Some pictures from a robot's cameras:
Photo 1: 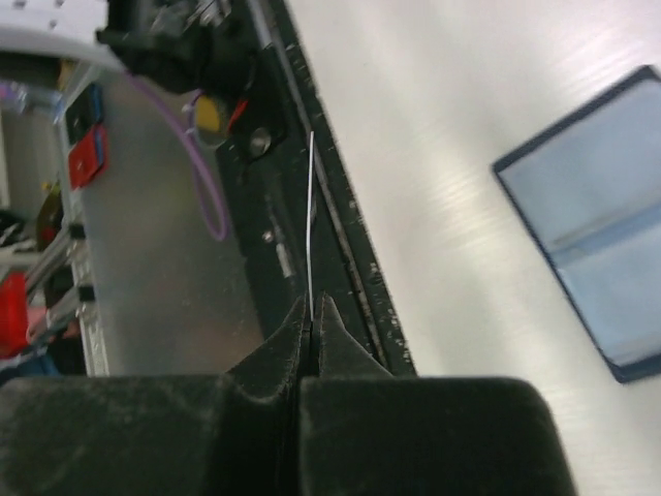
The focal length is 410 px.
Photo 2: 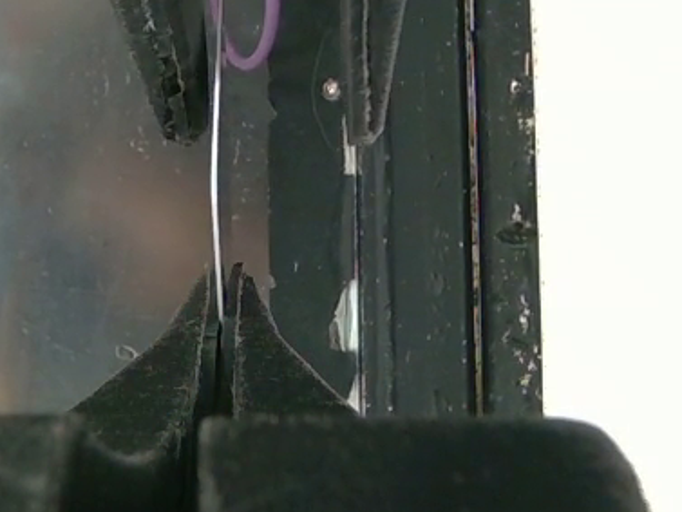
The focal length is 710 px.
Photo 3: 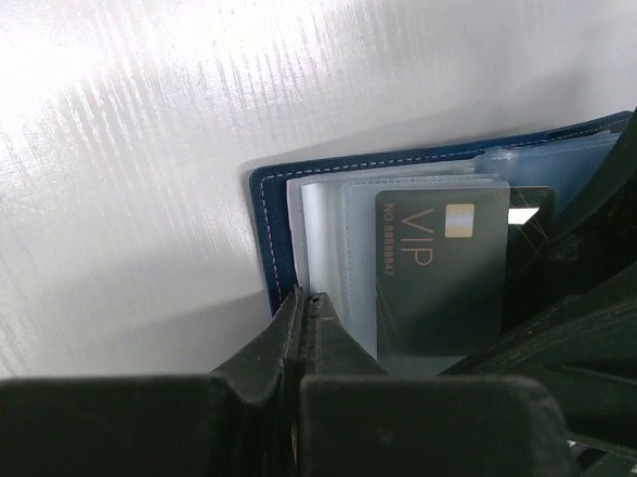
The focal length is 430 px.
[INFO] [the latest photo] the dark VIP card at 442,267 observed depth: 13.5 centimeters
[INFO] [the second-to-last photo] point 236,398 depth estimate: 8.4 centimeters
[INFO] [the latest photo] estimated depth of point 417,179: 13.8 centimeters
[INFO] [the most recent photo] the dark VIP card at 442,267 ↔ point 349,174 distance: 4.4 centimeters
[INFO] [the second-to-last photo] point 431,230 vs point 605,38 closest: point 605,38
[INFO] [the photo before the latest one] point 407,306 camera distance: 37.8 centimeters
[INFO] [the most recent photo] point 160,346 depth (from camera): 13.8 centimeters
